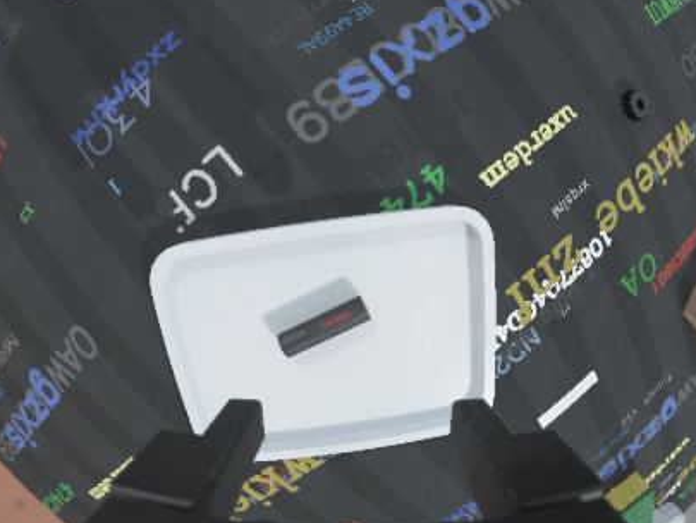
the battery at (x=323, y=327) distance from viewpoint	7.6 inches
depth at the gear at (x=634, y=105)	7.5 inches
nearer item, the spot at pixel (x=315, y=398) vs the spot at pixel (x=280, y=88)	the spot at pixel (x=280, y=88)
